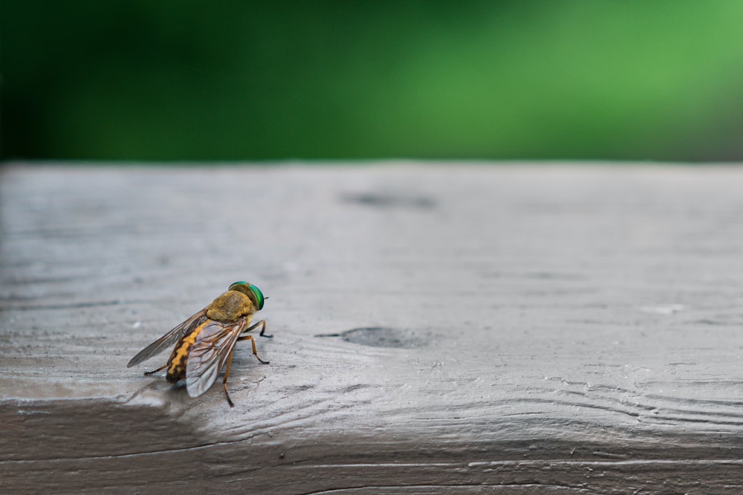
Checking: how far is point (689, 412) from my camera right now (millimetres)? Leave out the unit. 84
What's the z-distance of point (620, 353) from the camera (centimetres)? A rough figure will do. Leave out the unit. 9
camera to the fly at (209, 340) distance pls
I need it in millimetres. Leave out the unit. 94
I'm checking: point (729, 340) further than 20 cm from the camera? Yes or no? no
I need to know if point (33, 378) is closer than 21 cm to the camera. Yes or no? yes
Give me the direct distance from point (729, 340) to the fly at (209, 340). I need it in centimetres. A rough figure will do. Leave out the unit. 5
